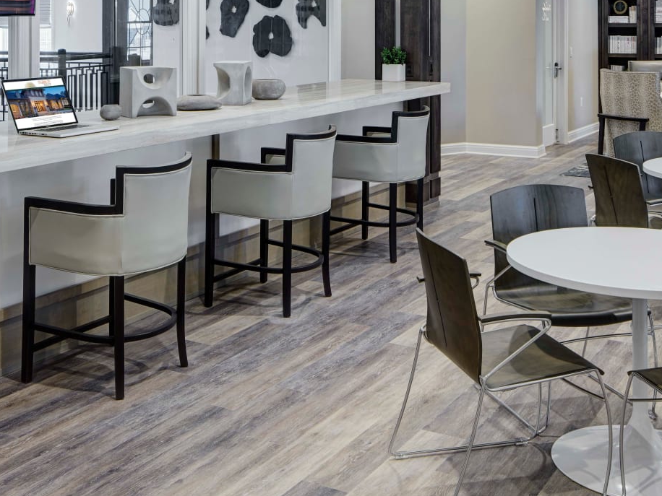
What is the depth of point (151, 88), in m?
4.33
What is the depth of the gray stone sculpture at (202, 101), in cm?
465.6
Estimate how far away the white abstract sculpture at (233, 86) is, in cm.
499.2
